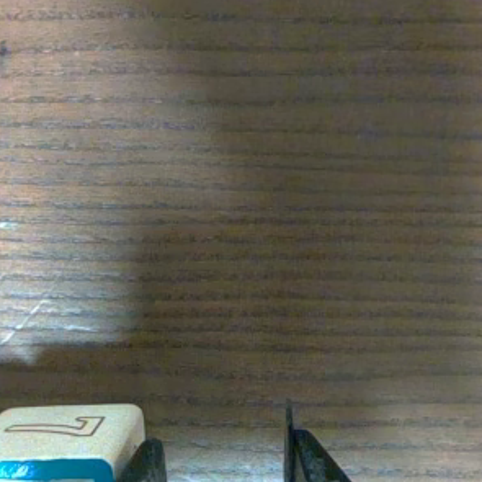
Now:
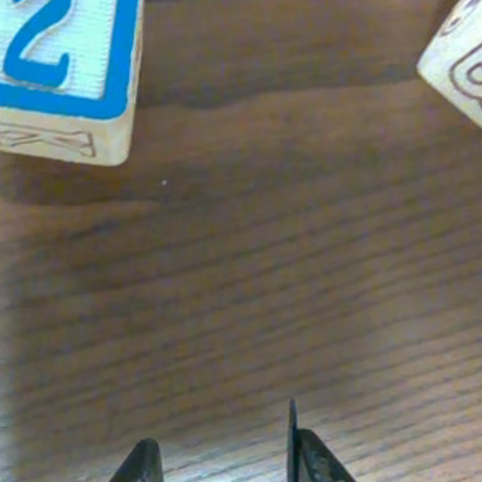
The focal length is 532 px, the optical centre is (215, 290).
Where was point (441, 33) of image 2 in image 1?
out of view
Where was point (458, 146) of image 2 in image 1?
out of view
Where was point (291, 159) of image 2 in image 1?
out of view
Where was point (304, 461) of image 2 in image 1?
on the gripper
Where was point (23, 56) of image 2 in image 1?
out of view
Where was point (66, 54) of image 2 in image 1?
out of view
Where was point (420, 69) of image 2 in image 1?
out of view
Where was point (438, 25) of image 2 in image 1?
out of view
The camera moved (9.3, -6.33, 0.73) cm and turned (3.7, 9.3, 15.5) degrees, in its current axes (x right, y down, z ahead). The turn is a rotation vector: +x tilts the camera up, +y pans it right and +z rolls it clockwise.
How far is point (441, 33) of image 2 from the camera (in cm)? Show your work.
Same point in image 1: out of view, so can't triangulate
Depth ≈ 12.5 cm
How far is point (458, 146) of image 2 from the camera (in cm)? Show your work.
Same point in image 1: out of view, so can't triangulate
Depth ≈ 13.3 cm
